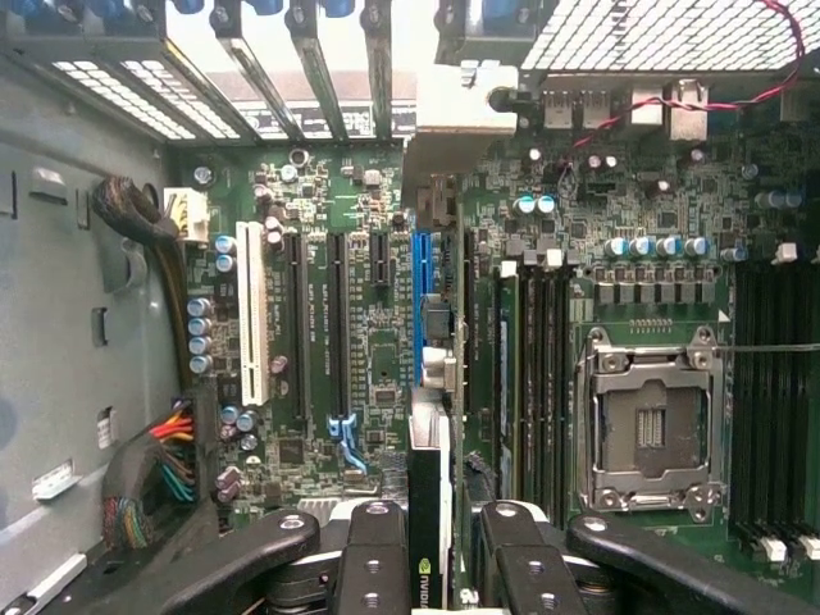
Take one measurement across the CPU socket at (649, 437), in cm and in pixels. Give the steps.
Physical span: about 8.4 cm
Edges: (649, 346), (649, 509)
Apparent span = 509 - 346 = 163 px
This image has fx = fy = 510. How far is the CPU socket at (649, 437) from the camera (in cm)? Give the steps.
Distance = focal length * physical span / apparent span = 510 * 8.4 / 163 = 26.3 cm
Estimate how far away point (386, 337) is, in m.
0.25
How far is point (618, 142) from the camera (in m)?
0.24
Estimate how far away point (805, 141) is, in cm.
25.0
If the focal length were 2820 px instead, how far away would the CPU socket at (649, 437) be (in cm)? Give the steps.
Distance = focal length * physical span / apparent span = 2820 * 8.4 / 163 = 145.3 cm
